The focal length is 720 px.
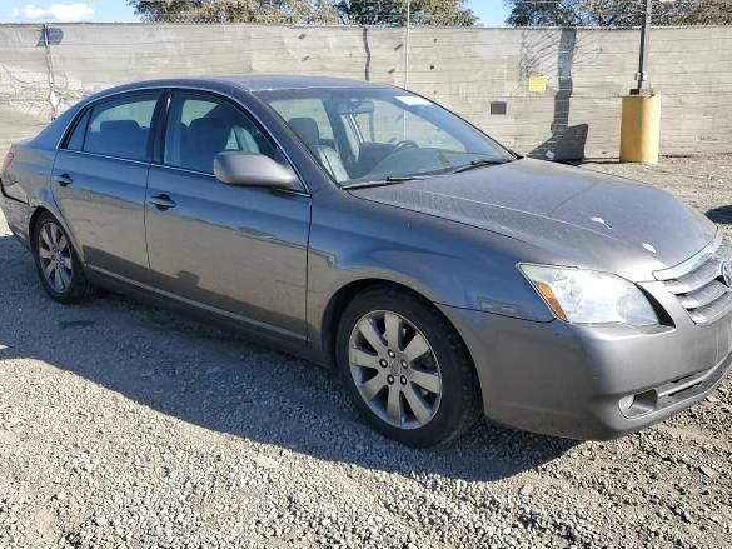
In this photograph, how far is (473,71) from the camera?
12.9 m

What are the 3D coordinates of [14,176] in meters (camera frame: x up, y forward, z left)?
(0.75, 5.58, 2.70)

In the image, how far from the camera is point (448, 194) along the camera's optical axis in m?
3.36

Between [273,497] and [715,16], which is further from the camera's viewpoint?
[715,16]

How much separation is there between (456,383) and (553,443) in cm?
64

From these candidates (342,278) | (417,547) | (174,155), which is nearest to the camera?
(417,547)

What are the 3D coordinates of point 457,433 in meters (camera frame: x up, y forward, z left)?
(-0.67, 3.05, -0.38)

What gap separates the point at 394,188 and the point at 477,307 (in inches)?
35.1

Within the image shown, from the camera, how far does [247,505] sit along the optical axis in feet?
9.36

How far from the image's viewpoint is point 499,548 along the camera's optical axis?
8.41 feet

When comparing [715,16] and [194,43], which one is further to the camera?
[715,16]

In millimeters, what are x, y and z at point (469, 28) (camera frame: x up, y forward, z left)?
(4330, 12660, -1825)

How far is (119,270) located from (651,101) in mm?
10461

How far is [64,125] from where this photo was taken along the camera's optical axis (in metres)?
5.18

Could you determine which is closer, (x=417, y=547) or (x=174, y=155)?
(x=417, y=547)

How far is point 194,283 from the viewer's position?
4045 millimetres

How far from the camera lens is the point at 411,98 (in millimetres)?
4608

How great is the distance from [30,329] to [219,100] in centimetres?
214

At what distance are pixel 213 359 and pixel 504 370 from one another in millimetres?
2040

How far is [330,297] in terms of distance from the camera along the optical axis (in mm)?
3342

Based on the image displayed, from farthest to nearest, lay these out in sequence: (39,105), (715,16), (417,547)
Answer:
(715,16), (39,105), (417,547)

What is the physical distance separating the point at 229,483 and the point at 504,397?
46.7 inches

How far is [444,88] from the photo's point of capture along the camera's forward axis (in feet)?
42.4
